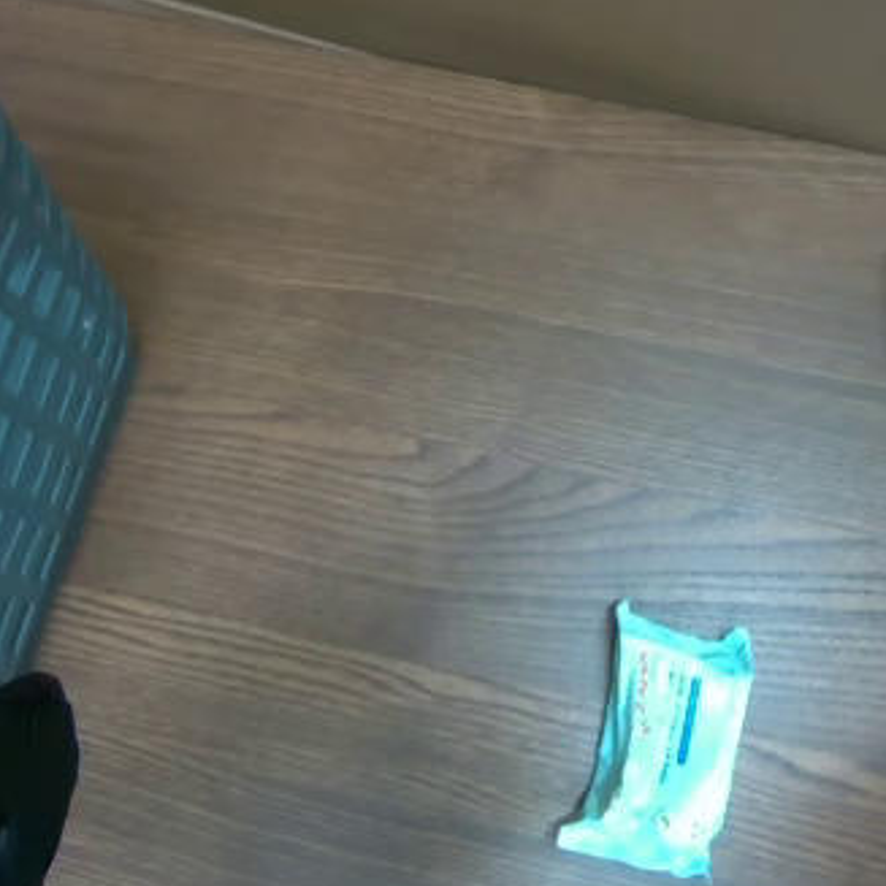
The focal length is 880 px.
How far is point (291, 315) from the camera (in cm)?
53.9
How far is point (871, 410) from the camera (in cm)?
52.3
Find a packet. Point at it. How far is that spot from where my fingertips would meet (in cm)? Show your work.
Where the fingertips would meet: at (513, 727), depth ~ 9.5 cm
Packet: at (646, 827), depth ~ 42.9 cm
Ahead = object depth - fingertip depth = 42.9 - 9.5 = 33.4 cm
Right of the fingertips ~ 6.1 cm
Down from the fingertips ~ 16.8 cm
Straight-line distance = sqrt(ahead**2 + right**2 + down**2) = sqrt(33.4**2 + 6.1**2 + 16.8**2) = 37.9 cm
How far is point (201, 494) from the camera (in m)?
0.51
